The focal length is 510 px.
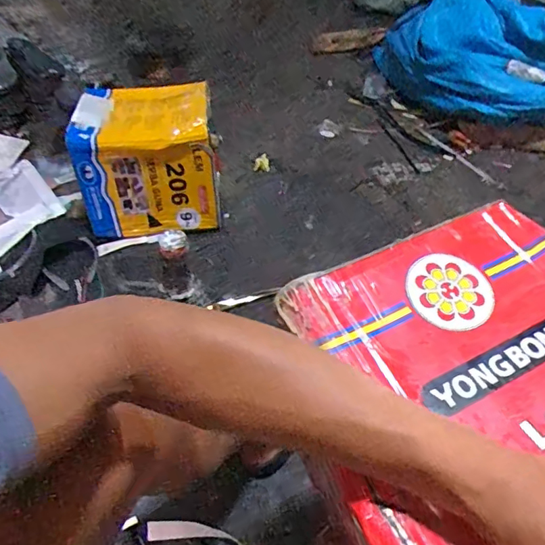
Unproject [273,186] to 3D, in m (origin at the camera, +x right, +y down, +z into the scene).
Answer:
(0.002, -0.188, 1.116)

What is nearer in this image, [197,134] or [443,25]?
[197,134]

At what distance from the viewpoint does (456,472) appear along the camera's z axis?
0.865ft

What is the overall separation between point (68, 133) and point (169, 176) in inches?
7.27

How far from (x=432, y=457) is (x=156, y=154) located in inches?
30.42

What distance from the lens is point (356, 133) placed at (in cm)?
133.4

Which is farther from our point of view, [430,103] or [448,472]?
[430,103]

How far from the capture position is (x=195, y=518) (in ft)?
2.313

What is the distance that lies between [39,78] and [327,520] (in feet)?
3.659

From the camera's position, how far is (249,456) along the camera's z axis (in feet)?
2.375

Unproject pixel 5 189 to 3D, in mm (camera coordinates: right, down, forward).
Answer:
(-579, -179, 1109)

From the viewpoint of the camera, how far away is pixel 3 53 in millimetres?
1146

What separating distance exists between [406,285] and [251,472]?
1.501ft

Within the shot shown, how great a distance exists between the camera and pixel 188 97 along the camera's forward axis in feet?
3.282

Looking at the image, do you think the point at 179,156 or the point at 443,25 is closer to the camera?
the point at 179,156

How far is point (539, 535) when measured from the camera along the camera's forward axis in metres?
0.242

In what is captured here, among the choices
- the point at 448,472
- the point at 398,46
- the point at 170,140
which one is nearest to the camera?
the point at 448,472

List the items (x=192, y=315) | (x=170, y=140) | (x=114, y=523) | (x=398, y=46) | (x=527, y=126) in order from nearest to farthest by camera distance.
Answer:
(x=192, y=315) < (x=114, y=523) < (x=170, y=140) < (x=527, y=126) < (x=398, y=46)

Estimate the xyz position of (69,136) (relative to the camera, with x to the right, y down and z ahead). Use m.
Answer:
(-0.351, -0.236, 0.888)

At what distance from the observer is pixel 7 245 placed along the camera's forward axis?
998 millimetres

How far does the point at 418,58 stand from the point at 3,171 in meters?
1.047

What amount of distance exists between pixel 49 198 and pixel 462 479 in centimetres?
104.4

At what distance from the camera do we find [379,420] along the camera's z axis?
28.0cm
